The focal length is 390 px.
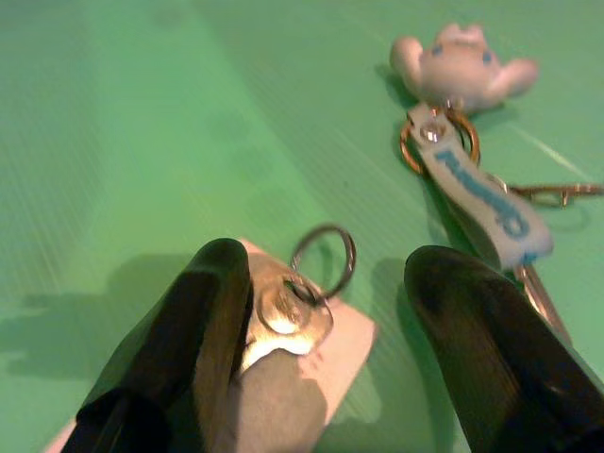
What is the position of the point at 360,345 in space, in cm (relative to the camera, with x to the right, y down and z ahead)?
(1.4, 3.1, 9.9)

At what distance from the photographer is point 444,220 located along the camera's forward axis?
0.124 meters

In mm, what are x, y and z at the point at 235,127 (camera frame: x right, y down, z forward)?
(-26, -36, 144)

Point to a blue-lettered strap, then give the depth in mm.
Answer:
(478, 193), 112 mm

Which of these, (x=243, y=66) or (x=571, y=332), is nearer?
(x=571, y=332)

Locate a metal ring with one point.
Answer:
[325, 255]

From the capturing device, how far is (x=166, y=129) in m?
0.143

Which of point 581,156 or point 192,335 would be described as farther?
point 581,156

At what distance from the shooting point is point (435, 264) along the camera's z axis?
3.79 inches

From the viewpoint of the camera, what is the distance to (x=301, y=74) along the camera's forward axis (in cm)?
16.1

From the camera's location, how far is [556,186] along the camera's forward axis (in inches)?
4.93

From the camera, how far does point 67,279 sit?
11.0cm

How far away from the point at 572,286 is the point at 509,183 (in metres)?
0.038

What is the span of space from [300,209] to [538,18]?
0.158m

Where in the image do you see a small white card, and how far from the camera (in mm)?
[311,378], 93 mm

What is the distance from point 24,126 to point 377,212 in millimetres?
133

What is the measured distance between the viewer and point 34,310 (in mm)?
105

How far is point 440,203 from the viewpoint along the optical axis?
0.415 ft

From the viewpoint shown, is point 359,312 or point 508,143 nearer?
point 359,312
